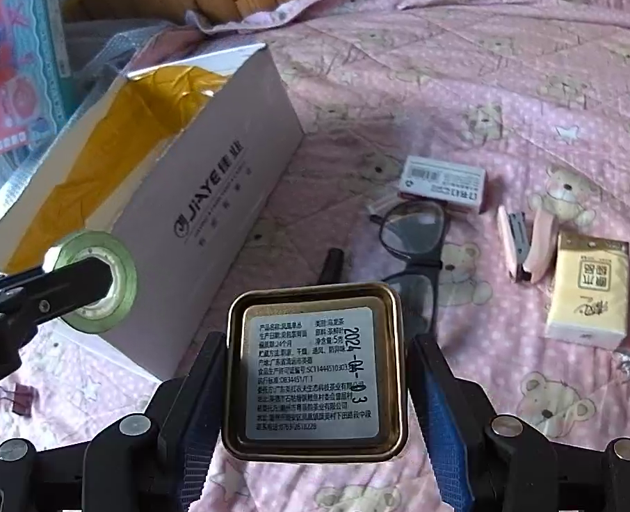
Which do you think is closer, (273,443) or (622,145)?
(273,443)

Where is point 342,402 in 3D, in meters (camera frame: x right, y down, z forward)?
(0.007, 0.036, 0.102)

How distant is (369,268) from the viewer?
334 mm

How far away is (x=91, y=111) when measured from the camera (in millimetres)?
450

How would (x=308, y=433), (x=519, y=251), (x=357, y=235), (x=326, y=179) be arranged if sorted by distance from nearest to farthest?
(x=308, y=433)
(x=519, y=251)
(x=357, y=235)
(x=326, y=179)

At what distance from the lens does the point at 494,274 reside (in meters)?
0.295

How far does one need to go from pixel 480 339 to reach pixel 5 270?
45.6cm

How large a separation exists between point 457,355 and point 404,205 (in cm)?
13.3

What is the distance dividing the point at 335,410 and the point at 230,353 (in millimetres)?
33

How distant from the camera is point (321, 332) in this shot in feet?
0.362

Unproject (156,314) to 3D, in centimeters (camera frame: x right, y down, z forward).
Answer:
(-11.9, 4.5, 30.6)

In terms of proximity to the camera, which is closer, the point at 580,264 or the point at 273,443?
the point at 273,443

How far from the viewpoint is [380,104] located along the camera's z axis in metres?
0.464

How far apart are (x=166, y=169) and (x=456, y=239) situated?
9.00 inches

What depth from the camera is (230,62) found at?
1.359ft

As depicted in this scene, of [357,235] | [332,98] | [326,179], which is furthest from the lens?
[332,98]

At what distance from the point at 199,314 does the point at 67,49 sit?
30.01 inches

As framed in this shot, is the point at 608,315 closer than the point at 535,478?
No

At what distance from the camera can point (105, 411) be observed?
32.4cm

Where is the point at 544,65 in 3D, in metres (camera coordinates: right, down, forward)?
(0.279, -0.227, 0.426)

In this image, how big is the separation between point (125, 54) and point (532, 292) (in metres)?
0.806

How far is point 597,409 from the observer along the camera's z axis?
0.209 m

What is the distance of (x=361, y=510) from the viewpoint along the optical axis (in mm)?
223
